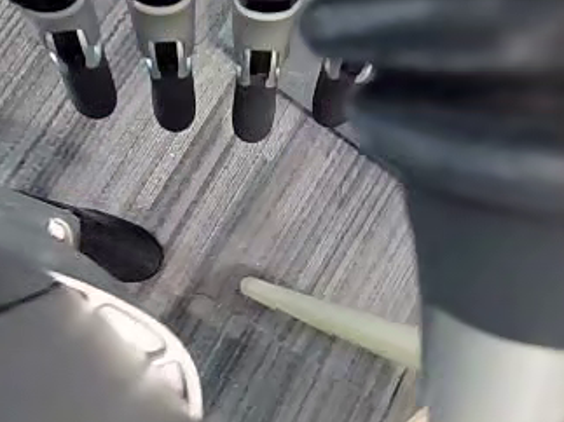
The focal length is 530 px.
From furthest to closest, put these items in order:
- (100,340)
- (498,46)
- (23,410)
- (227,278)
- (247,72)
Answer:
1. (227,278)
2. (247,72)
3. (100,340)
4. (23,410)
5. (498,46)

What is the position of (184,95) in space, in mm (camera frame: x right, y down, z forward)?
(-35, -40, 181)

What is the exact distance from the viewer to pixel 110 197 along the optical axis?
572 mm

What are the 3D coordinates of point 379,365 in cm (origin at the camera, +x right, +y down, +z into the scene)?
(12.4, 20.2, 69.5)

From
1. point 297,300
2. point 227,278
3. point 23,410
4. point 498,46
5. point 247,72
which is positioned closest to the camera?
point 498,46

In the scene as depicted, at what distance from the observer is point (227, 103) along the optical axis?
2.066ft

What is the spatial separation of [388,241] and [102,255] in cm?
38.1

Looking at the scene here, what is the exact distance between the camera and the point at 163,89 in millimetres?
177

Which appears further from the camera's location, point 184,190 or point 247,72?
point 184,190

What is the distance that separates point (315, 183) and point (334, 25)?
1.989 ft

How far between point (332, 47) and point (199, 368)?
0.580 m

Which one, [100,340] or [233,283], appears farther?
[233,283]

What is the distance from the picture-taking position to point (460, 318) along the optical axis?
7.1 cm

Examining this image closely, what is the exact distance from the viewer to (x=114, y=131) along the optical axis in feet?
1.890

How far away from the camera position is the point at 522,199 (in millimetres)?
56

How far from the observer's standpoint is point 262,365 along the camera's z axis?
2.070ft

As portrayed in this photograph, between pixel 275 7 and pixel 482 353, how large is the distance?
0.102 meters

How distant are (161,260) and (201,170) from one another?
0.381 feet

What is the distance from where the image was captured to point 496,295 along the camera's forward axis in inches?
2.58

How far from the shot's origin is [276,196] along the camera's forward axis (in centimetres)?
64.9

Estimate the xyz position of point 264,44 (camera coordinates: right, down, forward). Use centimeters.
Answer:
(-0.6, -4.9, 15.7)

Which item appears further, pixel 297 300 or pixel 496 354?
pixel 297 300

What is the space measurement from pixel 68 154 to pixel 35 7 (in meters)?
0.472
